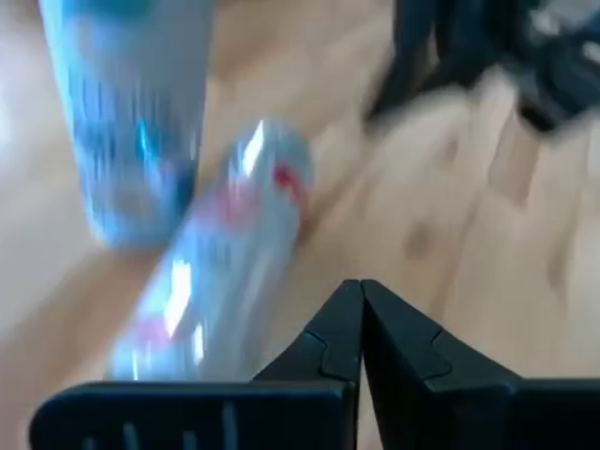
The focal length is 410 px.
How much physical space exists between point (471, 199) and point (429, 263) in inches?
3.47

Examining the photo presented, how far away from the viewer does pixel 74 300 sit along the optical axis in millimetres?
208

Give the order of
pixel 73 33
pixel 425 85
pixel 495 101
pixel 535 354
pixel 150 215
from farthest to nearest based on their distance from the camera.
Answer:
pixel 495 101
pixel 535 354
pixel 425 85
pixel 150 215
pixel 73 33

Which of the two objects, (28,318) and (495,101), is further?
(495,101)

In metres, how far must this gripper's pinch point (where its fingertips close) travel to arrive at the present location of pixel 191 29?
0.10

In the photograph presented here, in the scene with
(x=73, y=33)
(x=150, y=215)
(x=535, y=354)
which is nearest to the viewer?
(x=73, y=33)

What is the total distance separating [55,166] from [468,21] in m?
0.25

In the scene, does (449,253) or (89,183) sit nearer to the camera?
(89,183)

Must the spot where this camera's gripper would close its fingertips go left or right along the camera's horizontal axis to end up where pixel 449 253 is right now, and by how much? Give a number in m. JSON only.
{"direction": "right", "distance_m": 0.092}

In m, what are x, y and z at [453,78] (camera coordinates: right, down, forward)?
(0.090, -0.086, 0.231)

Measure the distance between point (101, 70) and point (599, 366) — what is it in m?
0.33

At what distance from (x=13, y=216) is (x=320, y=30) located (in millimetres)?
331

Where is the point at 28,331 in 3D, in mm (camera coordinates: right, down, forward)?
(-127, 50, 195)

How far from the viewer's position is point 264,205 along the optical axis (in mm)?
197

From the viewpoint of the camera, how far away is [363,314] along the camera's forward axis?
0.08 m

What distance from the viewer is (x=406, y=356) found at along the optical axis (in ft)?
0.21

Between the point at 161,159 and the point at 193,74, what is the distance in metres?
0.04

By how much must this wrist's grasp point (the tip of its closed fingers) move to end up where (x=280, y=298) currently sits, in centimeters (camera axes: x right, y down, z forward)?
(-2.8, 2.2, 12.7)

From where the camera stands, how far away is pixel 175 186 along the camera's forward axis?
19.6 centimetres

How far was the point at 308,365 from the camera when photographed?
0.06 metres

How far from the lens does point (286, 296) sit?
0.779 feet

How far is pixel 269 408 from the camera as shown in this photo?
3.5cm

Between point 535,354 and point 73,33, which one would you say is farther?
point 535,354

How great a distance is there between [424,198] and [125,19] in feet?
0.81

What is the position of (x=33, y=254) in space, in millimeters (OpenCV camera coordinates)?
(-138, 15, 217)

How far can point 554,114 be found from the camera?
0.23 m

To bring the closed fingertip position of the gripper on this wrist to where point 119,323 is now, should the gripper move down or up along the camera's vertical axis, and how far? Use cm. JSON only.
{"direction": "down", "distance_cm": 2.9}
